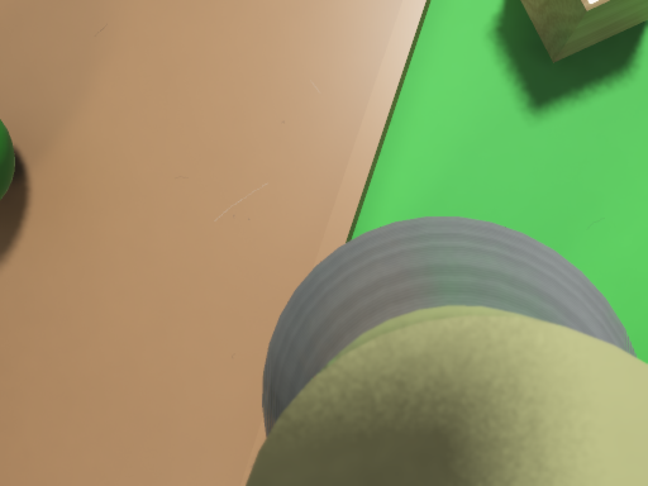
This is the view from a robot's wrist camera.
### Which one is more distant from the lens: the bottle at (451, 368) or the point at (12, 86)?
point at (12, 86)

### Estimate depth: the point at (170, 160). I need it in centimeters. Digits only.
18.3

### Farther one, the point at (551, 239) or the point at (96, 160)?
point at (96, 160)

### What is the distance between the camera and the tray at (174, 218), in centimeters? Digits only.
18.1

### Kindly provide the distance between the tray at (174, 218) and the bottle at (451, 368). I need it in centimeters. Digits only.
16.8

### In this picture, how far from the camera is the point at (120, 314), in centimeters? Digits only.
18.1

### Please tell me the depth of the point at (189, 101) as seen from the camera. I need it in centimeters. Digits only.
18.4

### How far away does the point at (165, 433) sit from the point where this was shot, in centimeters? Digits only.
17.4

